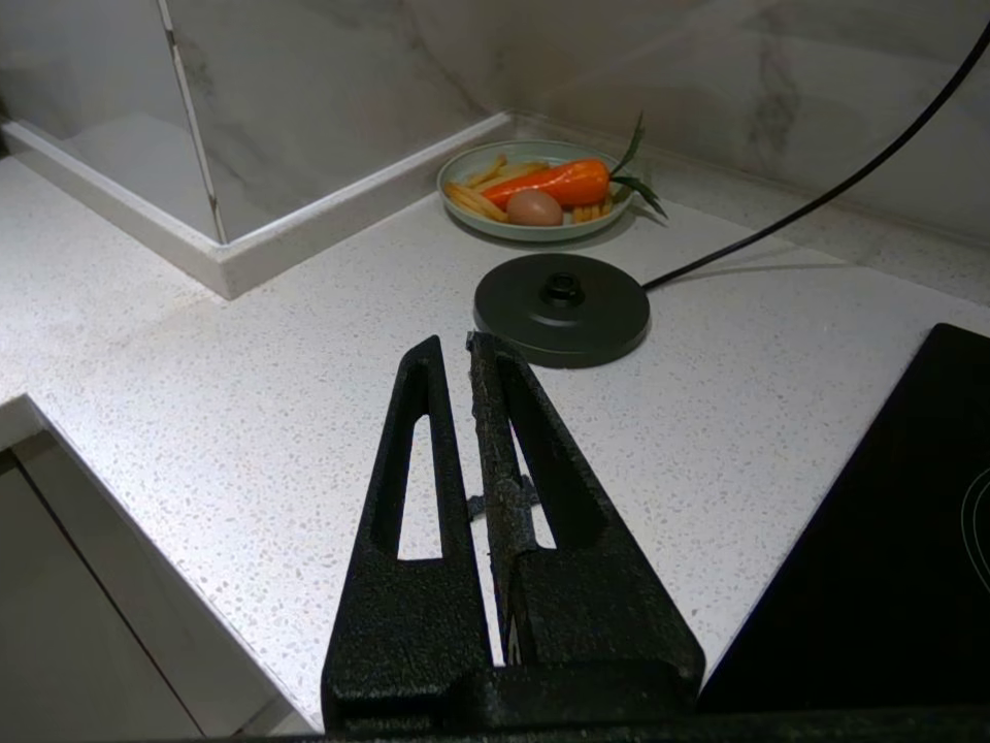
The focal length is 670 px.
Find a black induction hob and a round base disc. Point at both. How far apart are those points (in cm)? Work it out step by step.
Black induction hob: pixel (913, 612), depth ≈ 34.1 cm
Round base disc: pixel (560, 302), depth ≈ 52.7 cm
Difference across the image ≈ 23.0 cm
Depth difference = 52.7 - 34.1 = 18.6 cm
Straight-line distance = √(difference across the image² + depth difference²) = √(23.0² + 18.6²) = 29.6 cm
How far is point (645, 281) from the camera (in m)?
0.580
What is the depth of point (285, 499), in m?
0.420
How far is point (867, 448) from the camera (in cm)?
42.3
